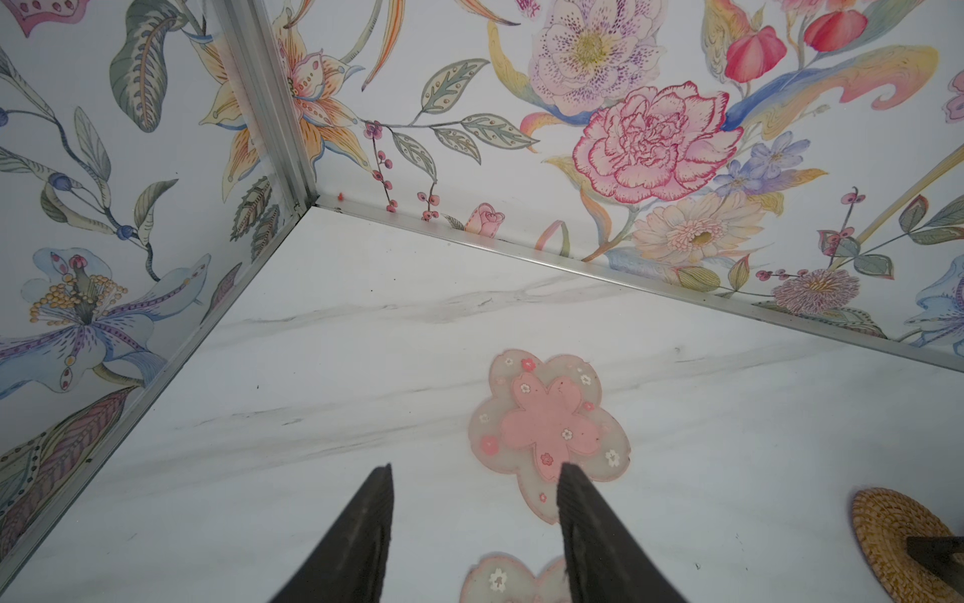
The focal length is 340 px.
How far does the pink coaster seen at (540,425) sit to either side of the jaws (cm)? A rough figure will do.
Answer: 6 cm to the right or so.
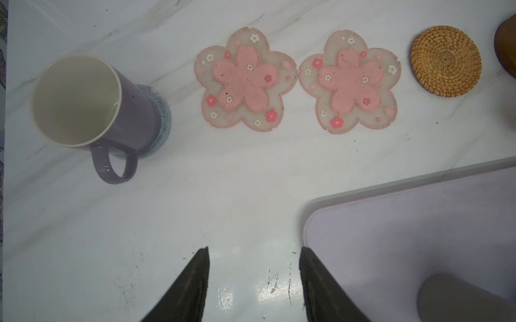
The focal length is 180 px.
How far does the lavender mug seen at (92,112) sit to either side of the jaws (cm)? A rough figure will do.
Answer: 21 cm to the left or so.
